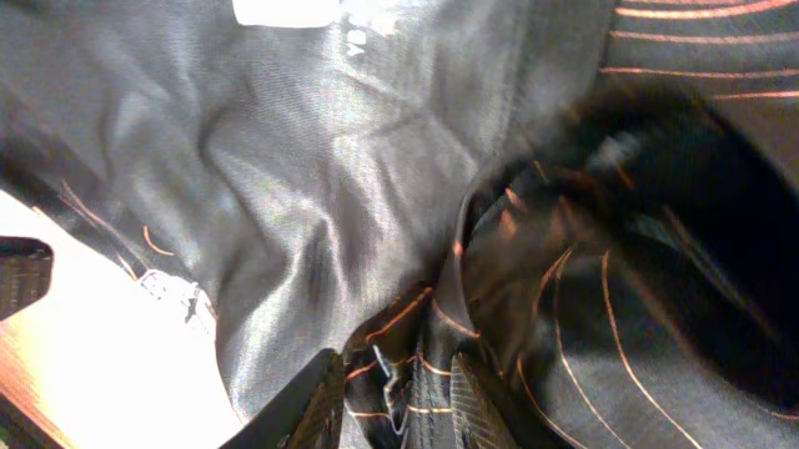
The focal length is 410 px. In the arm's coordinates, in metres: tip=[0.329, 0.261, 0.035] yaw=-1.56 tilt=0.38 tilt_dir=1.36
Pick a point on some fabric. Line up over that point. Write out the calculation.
Fabric: at (256, 156)
Going straight down, the gripper lands at: (420, 328)
Offset right in the image: about -0.062 m
Offset up in the image: about 0.040 m
Image right, in the arm's axes = (cos(yaw), sin(yaw)) = (cos(-1.56), sin(-1.56)) = (0.011, -1.000)
Image up, in the arm's axes = (-sin(yaw), cos(yaw)) = (1.000, 0.011)
Move = offset right * image right + offset up * image up = -0.062 * (0.011, -1.000) + 0.040 * (1.000, 0.011) = (0.039, 0.062) m
Goal = tip + move = (0.329, 0.261) + (0.039, 0.062) = (0.368, 0.323) m
Length of the move = sqrt(0.039^2 + 0.062^2) = 0.073 m
Lined up already (within 0.02 m)? 0.073 >= 0.02, so no
